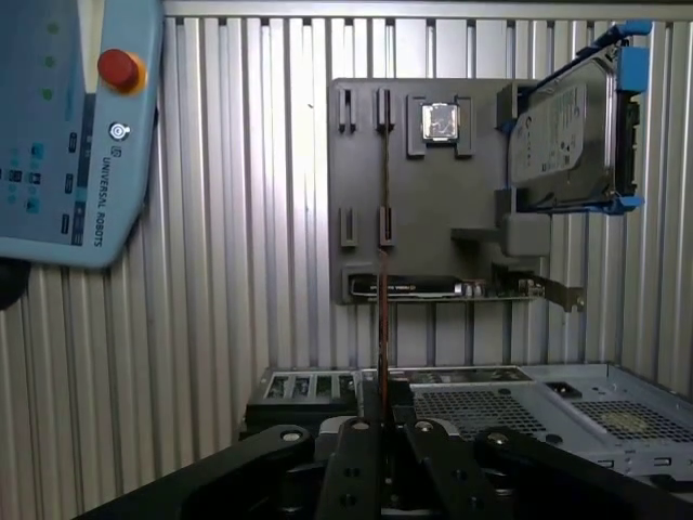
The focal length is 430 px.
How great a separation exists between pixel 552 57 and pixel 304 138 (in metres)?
0.26

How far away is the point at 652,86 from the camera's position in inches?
16.67

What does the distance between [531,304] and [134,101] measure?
42.0 cm

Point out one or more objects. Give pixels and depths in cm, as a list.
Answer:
- silver hard drive [563, 134]: 31.7 cm
- teach pendant [65, 130]: 37.4 cm
- processor chip [439, 121]: 39.6 cm

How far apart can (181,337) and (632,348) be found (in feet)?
1.51

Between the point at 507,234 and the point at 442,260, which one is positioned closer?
the point at 507,234

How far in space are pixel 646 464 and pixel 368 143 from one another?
32.6 cm

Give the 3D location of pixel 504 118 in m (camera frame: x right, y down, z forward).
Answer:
(0.143, -0.134, 0.389)

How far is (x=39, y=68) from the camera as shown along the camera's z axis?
36.8 centimetres

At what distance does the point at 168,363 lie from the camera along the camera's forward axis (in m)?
0.42

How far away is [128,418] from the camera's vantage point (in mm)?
425

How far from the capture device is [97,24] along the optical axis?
0.36 m

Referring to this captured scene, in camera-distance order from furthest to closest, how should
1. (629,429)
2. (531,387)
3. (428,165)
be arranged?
1. (428,165)
2. (531,387)
3. (629,429)

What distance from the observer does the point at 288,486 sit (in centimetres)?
10.7

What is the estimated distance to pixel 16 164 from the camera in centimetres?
37.4

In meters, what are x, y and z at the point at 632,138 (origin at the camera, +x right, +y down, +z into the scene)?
(0.182, -0.080, 0.269)

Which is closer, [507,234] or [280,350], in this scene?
[507,234]

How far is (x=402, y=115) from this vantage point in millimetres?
403
